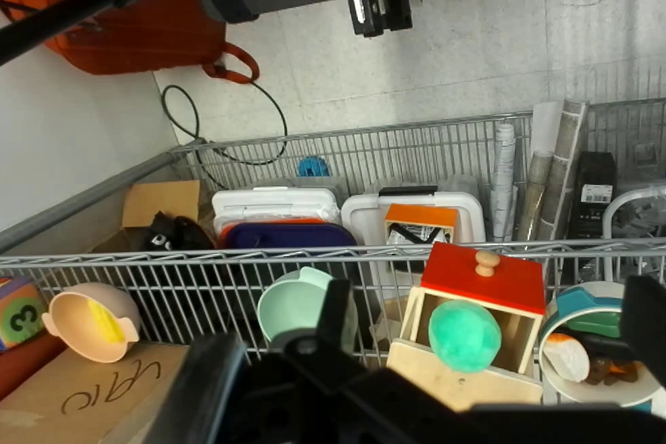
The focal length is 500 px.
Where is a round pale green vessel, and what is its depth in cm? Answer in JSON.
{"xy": [463, 323], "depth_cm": 42.9}
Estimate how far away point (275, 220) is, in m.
1.04
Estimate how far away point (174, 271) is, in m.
0.69
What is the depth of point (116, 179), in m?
1.13
